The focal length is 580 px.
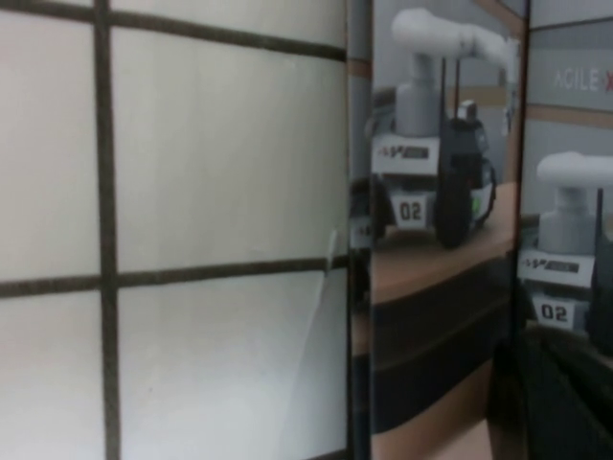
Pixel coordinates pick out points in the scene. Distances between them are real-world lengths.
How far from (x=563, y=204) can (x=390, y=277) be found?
0.141ft

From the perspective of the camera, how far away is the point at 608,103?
11.9cm

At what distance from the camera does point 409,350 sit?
4.45 inches

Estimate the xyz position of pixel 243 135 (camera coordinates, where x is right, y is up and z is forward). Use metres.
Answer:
(-0.014, 0.024, 0.137)

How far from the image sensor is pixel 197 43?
0.13 m

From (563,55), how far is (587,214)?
0.111ft

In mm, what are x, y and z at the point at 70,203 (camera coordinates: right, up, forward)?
(-47, 7, 118)

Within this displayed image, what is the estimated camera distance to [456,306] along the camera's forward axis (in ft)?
0.39

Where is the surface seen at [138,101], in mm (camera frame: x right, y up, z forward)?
(-35, 29, 124)

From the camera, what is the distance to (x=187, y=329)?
5.25 inches

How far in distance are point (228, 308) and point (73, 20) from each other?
2.73 inches

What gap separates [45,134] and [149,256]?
0.03 meters

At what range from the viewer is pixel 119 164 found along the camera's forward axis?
4.84 inches

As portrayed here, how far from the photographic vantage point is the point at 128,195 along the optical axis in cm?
12.5

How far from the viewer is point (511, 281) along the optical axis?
129 mm

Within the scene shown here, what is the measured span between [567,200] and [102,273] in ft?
0.32

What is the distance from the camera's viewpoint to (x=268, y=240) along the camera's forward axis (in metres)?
0.14

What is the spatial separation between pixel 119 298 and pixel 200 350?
0.077ft
